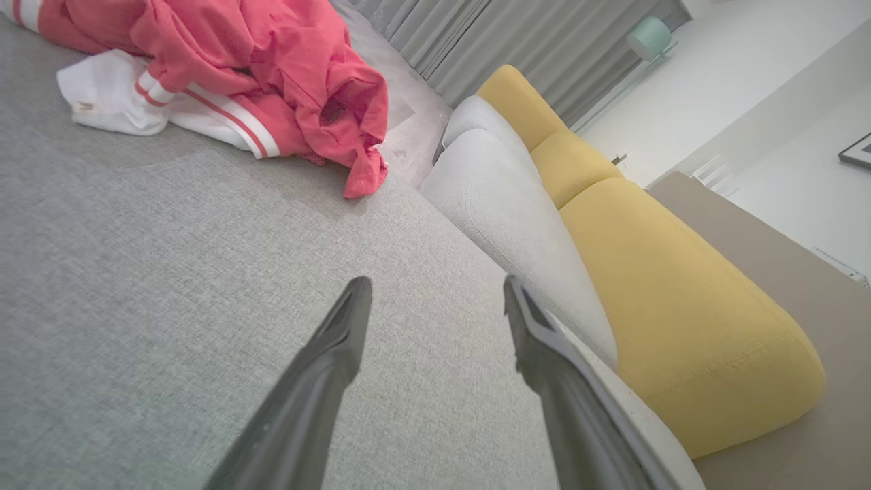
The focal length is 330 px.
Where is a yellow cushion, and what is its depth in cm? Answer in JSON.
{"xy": [721, 366], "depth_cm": 69.0}
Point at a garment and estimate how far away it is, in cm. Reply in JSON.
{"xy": [249, 72], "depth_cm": 23.8}
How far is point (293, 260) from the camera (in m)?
0.20
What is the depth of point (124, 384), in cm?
12.1
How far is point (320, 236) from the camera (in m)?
0.23
